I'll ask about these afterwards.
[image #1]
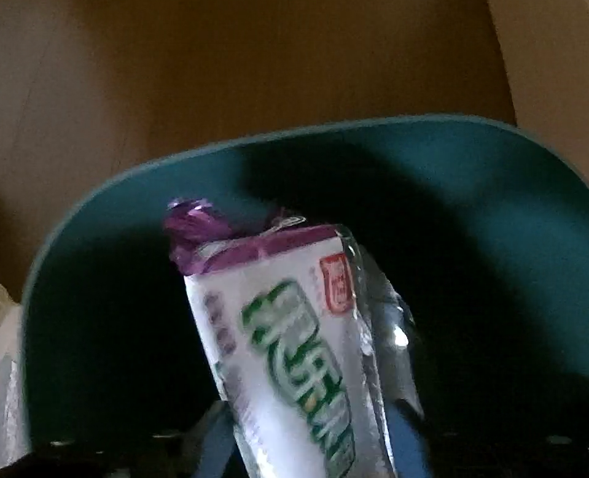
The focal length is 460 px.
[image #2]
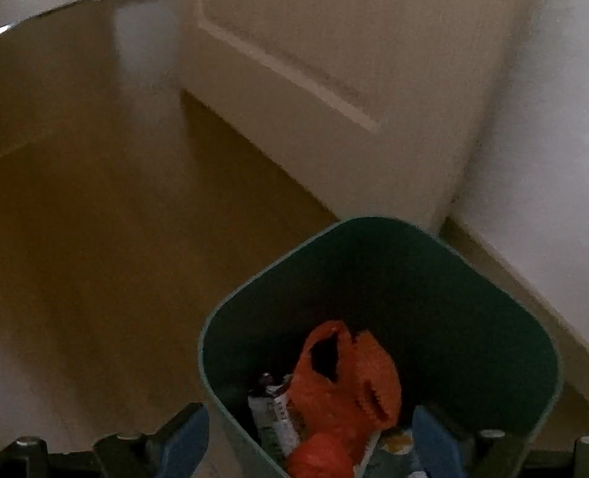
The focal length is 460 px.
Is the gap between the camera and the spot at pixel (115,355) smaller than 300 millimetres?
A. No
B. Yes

A

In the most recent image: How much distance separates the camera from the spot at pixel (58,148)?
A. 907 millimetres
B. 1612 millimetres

A

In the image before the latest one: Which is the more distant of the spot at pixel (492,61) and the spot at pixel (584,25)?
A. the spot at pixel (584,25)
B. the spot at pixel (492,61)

B

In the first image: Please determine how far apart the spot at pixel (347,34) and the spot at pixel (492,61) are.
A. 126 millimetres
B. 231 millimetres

B

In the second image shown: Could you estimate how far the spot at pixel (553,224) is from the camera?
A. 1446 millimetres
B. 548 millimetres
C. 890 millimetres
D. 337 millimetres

B

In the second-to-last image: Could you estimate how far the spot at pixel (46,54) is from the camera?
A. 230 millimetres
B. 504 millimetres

B

